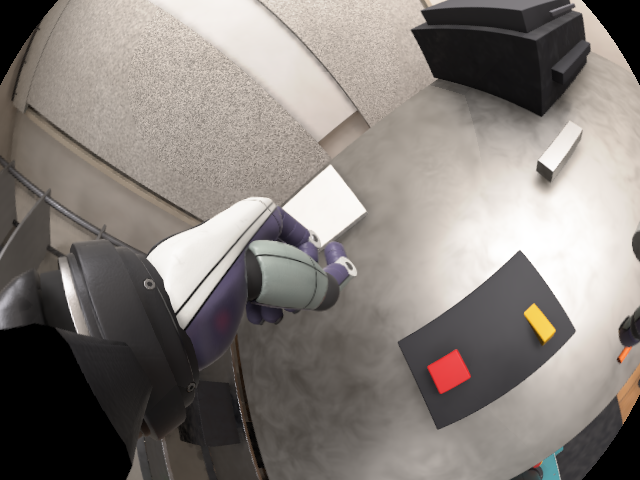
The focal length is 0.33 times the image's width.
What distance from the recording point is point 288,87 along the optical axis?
2.824 ft

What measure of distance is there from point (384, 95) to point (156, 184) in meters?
1.384

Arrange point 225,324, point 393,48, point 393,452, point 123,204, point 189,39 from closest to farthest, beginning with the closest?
point 225,324
point 393,452
point 189,39
point 393,48
point 123,204

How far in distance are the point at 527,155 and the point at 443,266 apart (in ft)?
0.910

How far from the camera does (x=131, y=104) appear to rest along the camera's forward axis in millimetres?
596

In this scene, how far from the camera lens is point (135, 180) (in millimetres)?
934

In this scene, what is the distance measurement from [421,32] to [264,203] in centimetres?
65.6

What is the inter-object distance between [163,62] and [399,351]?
1.300 metres

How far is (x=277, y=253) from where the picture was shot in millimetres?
86

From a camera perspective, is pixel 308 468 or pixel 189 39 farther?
pixel 189 39

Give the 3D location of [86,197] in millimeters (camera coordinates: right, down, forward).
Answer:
(-1601, -291, 811)

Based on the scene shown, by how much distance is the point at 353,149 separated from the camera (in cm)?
55.1

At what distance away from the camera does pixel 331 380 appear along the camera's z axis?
1.022 ft

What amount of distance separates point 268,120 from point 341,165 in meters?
0.636

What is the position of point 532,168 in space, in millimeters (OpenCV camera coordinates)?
(371, -125, 226)

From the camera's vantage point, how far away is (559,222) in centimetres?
17.4

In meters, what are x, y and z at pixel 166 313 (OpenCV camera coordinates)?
(-0.038, 0.018, 0.041)

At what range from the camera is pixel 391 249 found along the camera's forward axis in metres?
0.357

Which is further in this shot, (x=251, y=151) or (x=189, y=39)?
(x=251, y=151)

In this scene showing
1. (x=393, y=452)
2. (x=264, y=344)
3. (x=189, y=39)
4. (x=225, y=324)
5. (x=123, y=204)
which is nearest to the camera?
(x=225, y=324)

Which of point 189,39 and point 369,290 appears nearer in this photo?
point 369,290

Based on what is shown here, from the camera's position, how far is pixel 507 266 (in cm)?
16.8

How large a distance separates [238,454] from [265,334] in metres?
0.964
